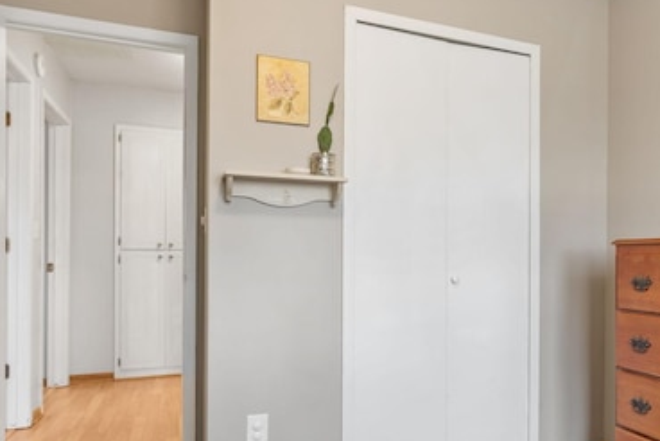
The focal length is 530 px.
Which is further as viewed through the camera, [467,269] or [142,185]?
[142,185]

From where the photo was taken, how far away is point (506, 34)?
2.50 meters

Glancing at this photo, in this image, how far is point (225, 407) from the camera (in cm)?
207

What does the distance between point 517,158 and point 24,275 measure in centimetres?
288

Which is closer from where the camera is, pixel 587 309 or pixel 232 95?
pixel 232 95

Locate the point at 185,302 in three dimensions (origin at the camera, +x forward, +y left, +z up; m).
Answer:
(2.78, 0.70, -0.42)

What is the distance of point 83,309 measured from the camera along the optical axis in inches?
183

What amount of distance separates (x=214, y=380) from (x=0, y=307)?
1.02m

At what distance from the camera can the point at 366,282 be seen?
2.26m

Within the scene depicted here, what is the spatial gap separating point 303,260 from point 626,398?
1398 mm

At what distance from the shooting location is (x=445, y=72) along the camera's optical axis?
2.41 metres

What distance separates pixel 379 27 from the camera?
234cm

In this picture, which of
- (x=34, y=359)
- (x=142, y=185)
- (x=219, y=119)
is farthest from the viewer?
(x=142, y=185)

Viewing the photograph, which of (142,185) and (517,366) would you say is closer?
(517,366)

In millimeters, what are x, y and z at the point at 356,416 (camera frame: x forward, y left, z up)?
(2203, -116, -835)

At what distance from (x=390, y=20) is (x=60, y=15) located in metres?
1.49

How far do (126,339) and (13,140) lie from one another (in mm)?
1877

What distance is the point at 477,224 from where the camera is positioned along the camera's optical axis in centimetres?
241

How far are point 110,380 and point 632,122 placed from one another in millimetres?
4299

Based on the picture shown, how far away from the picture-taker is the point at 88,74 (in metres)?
4.49

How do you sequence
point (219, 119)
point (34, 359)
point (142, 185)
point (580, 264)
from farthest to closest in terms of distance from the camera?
1. point (142, 185)
2. point (34, 359)
3. point (580, 264)
4. point (219, 119)

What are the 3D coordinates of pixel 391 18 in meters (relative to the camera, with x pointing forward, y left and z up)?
(2.34, -0.28, 0.87)

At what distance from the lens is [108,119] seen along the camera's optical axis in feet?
15.7
